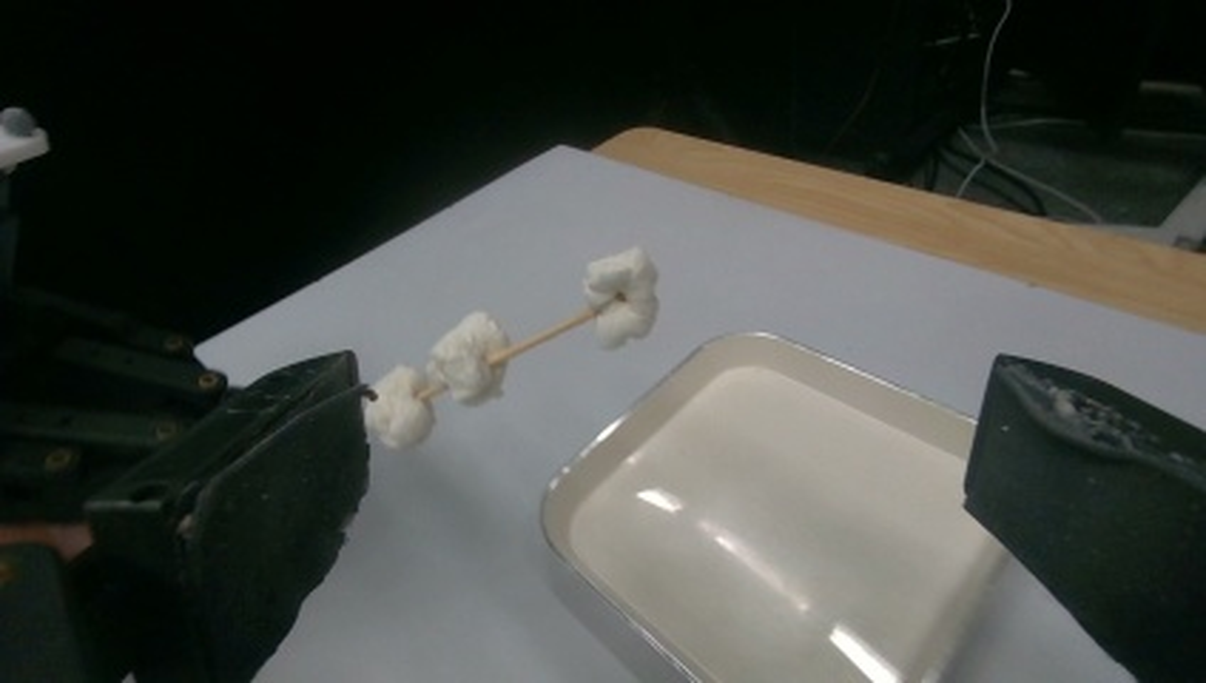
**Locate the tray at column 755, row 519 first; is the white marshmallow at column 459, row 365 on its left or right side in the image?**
left

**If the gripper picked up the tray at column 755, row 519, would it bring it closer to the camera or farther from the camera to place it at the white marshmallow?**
closer

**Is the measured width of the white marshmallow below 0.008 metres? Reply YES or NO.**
NO

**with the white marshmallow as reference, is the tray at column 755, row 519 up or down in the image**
down

